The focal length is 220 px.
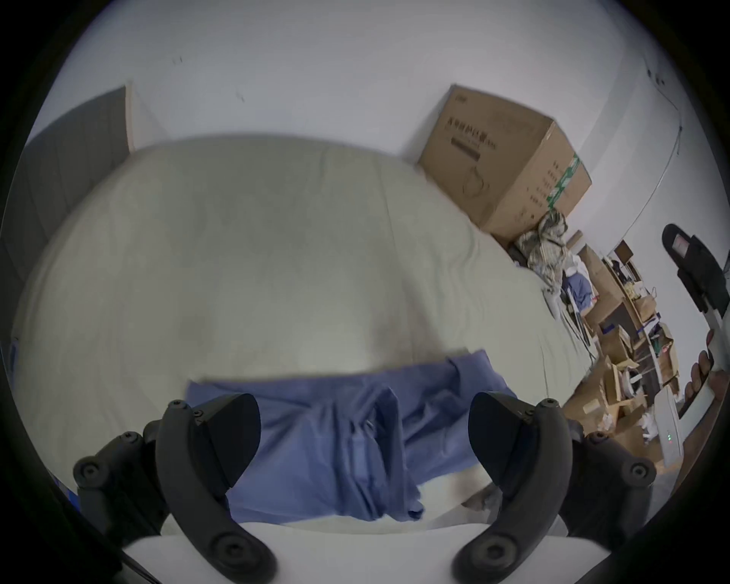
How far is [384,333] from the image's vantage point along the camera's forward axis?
30.8 cm

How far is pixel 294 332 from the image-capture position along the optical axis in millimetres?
265

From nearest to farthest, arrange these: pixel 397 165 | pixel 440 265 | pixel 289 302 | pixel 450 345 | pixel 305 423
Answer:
pixel 305 423, pixel 289 302, pixel 450 345, pixel 440 265, pixel 397 165

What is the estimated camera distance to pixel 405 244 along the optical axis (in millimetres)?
461

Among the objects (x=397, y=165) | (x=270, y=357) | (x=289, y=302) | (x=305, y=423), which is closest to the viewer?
(x=305, y=423)

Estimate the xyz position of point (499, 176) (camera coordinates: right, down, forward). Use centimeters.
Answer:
(48.5, -42.4, 61.2)

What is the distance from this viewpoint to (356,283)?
346mm

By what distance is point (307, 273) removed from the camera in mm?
326

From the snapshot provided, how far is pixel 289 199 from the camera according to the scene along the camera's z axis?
43.1cm

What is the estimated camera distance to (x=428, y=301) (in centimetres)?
37.6

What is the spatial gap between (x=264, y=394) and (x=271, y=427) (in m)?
0.04

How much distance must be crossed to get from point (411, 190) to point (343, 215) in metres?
0.38

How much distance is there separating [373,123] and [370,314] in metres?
0.96

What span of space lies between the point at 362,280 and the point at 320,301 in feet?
0.28

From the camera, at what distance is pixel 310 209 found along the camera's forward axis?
43.0cm

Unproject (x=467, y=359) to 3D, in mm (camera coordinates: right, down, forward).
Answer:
(157, 103, 299)

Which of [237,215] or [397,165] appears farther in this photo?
[397,165]

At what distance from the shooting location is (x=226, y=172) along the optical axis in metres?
0.44

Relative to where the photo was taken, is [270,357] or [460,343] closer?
[270,357]

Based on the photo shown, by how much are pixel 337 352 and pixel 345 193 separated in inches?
16.38

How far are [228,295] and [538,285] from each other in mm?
912

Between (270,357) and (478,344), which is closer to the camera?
(270,357)

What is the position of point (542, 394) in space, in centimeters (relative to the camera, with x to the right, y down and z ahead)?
(39.0, 22.5, 33.3)
